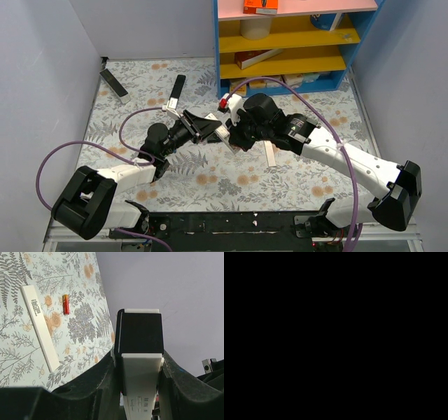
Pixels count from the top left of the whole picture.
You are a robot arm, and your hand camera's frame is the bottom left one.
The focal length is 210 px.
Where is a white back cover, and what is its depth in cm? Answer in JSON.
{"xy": [39, 325], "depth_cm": 34.6}
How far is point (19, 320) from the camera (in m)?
0.309
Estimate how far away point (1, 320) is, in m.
0.278
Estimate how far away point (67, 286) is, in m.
0.472
